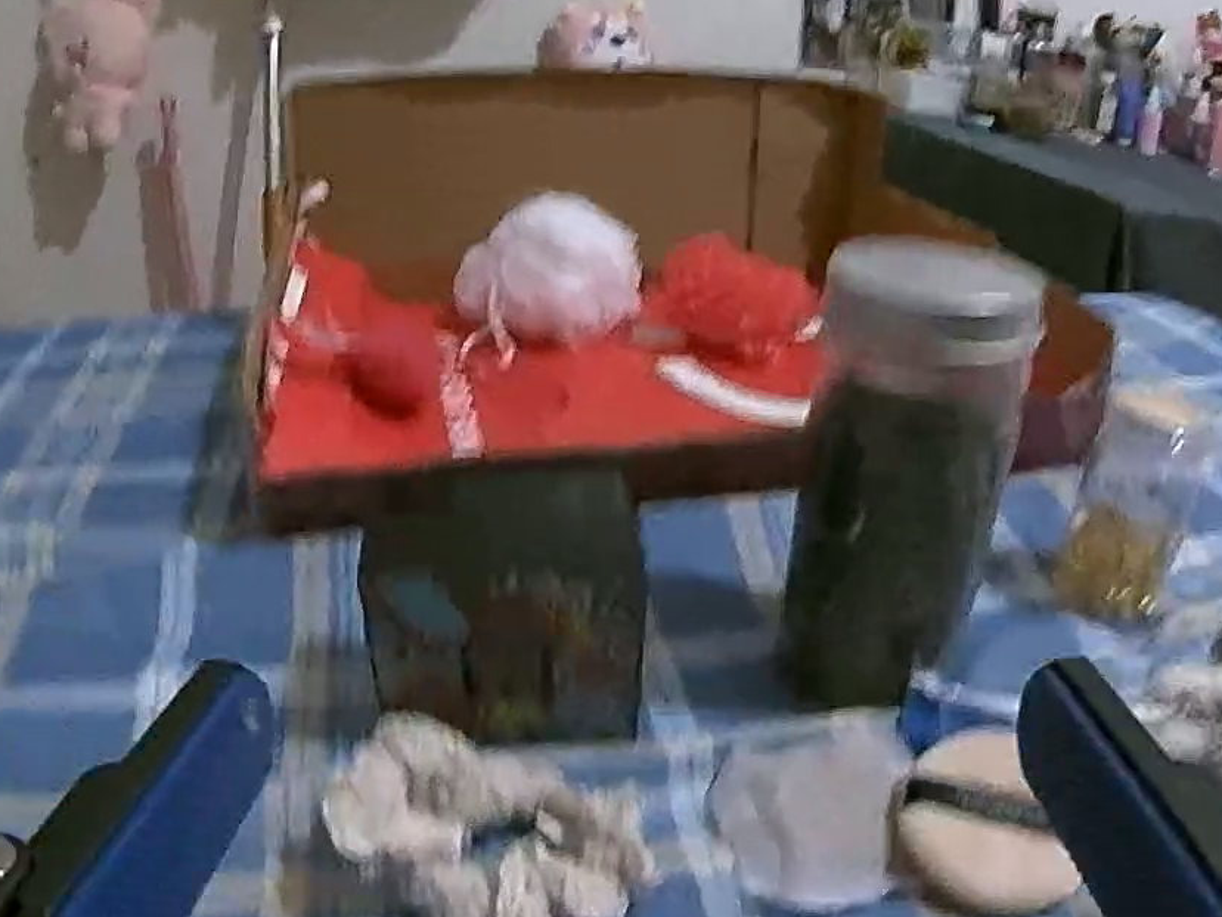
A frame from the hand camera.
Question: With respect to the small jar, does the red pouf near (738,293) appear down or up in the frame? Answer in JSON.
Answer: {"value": "up"}

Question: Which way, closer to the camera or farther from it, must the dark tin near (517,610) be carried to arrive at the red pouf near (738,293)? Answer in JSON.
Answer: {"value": "farther"}

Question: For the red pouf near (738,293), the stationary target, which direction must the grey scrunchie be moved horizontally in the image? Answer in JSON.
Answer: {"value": "right"}

